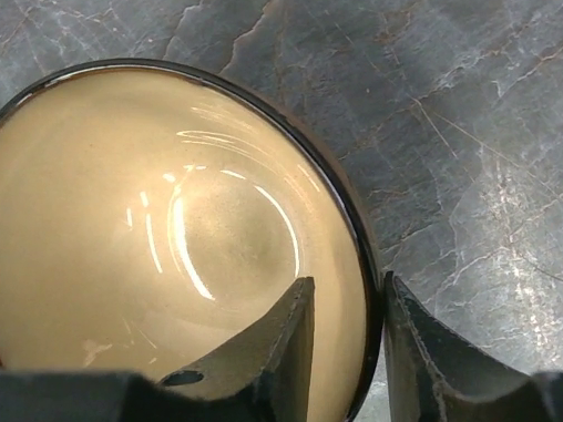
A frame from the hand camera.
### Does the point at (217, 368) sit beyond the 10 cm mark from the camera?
No

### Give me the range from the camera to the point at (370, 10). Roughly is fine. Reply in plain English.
The camera is 17 cm from the point at (370, 10).

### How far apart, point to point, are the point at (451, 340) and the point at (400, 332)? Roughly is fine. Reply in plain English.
Close to 1 cm.

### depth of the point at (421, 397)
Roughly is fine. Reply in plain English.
I'd say 6 cm.

